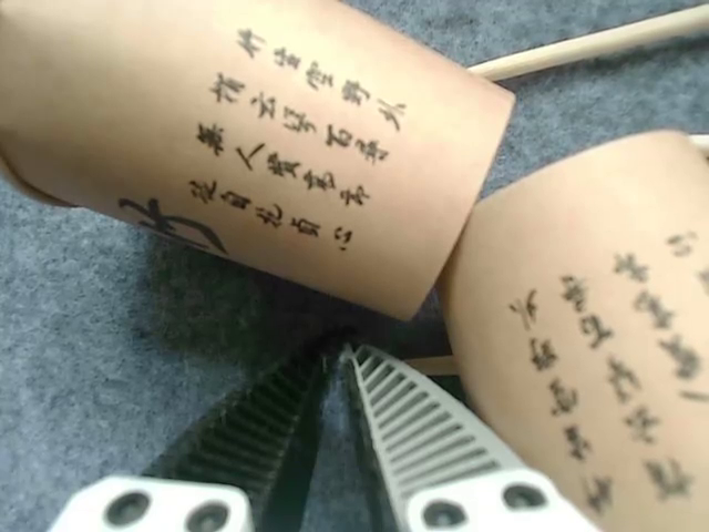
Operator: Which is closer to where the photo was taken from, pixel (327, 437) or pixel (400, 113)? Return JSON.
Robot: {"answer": "pixel (400, 113)"}
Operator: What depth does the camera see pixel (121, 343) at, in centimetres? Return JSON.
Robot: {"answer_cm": 14.6}
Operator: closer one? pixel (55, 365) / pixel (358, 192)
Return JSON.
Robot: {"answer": "pixel (358, 192)"}
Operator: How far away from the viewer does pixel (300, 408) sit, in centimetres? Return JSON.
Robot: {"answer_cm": 10.0}
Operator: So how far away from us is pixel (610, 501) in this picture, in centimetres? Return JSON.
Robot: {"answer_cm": 6.7}
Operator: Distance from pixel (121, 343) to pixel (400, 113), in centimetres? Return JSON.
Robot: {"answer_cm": 11.0}
